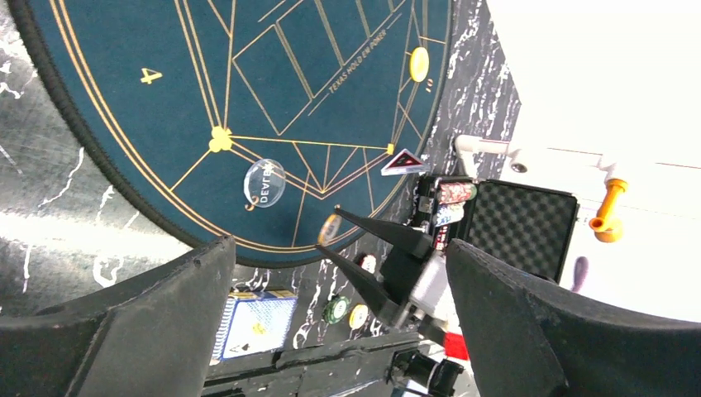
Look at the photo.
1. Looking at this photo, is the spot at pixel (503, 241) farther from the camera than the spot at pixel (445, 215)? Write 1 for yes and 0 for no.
1
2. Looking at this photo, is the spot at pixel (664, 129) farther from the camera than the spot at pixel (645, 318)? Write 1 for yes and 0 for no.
1
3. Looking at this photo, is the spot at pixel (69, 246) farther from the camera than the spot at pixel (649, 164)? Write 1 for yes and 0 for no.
0
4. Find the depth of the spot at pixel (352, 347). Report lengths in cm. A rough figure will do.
62 cm
